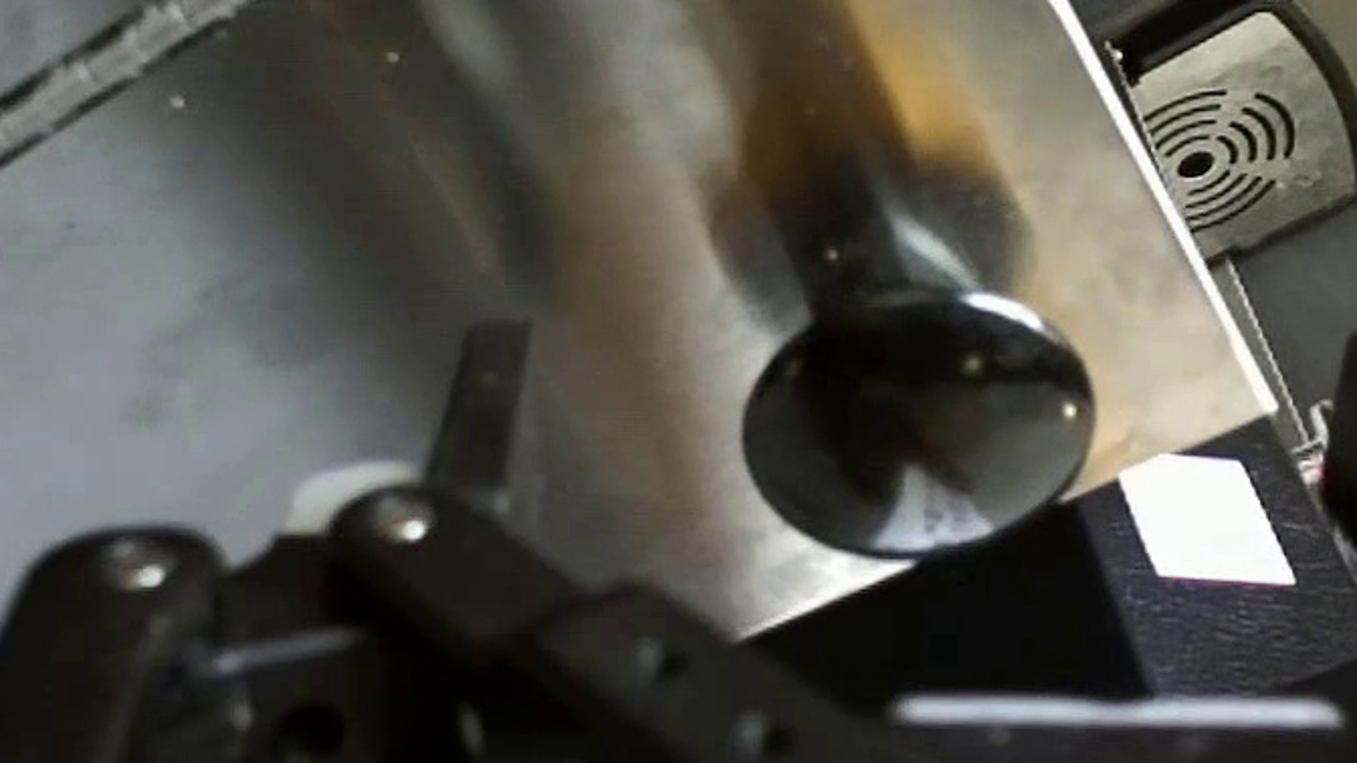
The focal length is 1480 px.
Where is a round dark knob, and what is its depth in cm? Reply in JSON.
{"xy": [921, 408], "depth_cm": 15.9}
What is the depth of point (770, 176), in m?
0.161
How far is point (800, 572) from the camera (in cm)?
18.9
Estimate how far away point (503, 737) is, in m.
0.094
